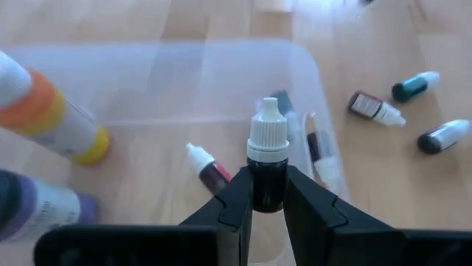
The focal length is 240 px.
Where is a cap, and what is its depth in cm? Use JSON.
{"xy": [267, 137], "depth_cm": 9.3}
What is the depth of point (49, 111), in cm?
13.7
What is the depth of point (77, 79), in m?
0.225
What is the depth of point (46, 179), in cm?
18.6
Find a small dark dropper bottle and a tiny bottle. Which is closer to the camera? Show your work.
Small dark dropper bottle: at (267, 177), depth ≈ 9.3 cm
Tiny bottle: at (209, 169), depth ≈ 17.5 cm
Depths: 9.3 < 17.5
Answer: small dark dropper bottle
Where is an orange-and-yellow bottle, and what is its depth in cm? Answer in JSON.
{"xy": [53, 122], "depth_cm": 14.2}
